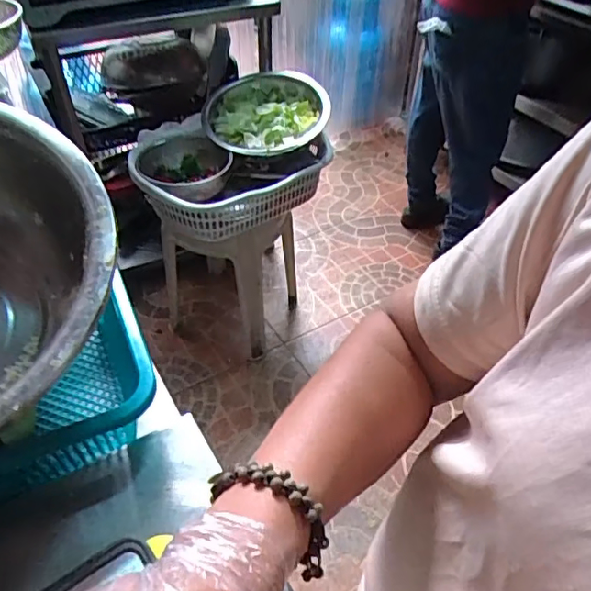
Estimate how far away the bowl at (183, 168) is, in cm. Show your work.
Edge pixels: (134, 165), (232, 165)
Physical size ≈ 22.0 cm
Size in pixels = 232 - 134 = 98 px
Focal length ≈ 560 px
Distance = focal length * physical size / size in pixels = 560 * 22.0 / 98 = 125.7 cm
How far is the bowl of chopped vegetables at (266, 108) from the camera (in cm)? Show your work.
Edge pixels: (201, 121), (331, 108)
Physical size ≈ 31.1 cm
Size in pixels = sqrt((331 - 201)^2 + (121 - 108)^2) = 131 px
Distance = focal length * physical size / size in pixels = 560 * 31.1 / 131 = 132.9 cm
